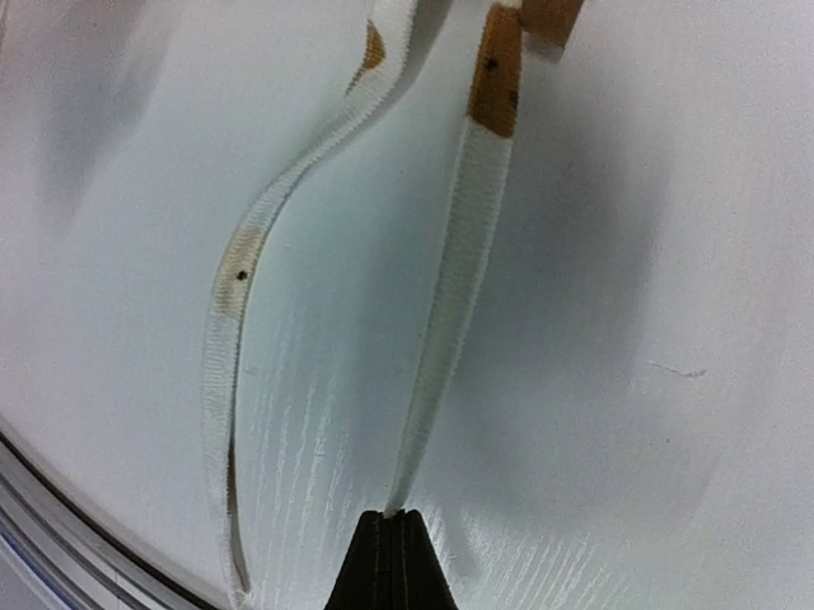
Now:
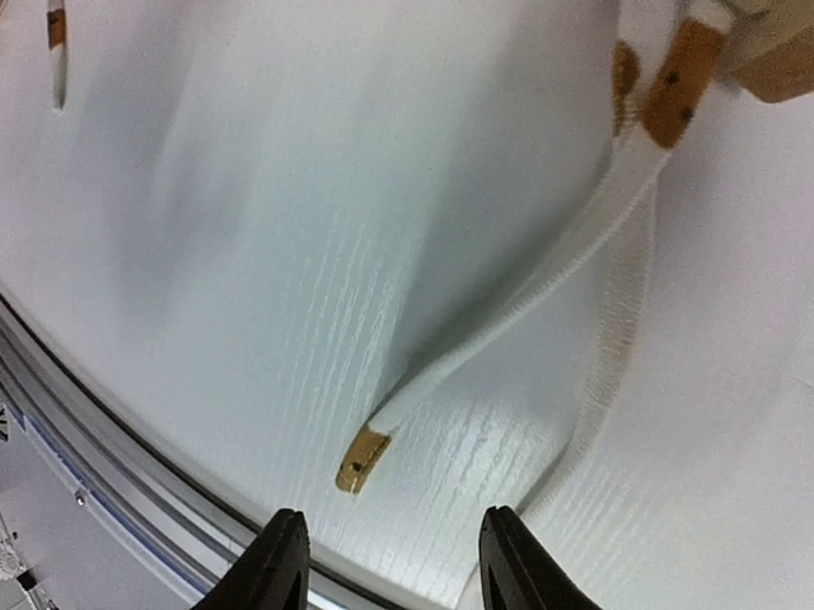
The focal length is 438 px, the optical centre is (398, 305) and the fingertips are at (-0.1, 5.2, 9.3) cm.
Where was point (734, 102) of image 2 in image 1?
[552, 68]
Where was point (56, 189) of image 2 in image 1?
out of view
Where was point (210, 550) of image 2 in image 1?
[107, 591]
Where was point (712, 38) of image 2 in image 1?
[512, 14]
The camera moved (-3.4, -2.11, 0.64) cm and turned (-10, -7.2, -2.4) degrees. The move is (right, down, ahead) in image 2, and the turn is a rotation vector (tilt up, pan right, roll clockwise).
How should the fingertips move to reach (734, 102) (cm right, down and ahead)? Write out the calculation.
Match in image 1: (552, 68)
Lens distortion: too large to triangulate
Depth by eye ≈ 8.3 cm
Right of the camera ≈ 8.9 cm
Down from the camera ≈ -5.4 cm
Offset = (right, down, depth) - fingertips = (8.9, -5.4, 8.3) - (-0.1, 5.2, 9.3) = (9.0, -10.6, -1.0) cm
Would the fingertips close on that exact spot? no
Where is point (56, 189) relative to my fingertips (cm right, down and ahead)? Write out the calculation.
Match in image 1: out of view, so can't triangulate
Depth by eye ≈ 19.1 cm
Right of the camera ≈ -19.5 cm
Down from the camera ≈ -6.6 cm
Offset = (right, down, depth) - fingertips = (-19.5, -6.6, 19.1) - (-0.1, 5.2, 9.3) = (-19.4, -11.8, 9.8) cm
Would the fingertips close on that exact spot? no
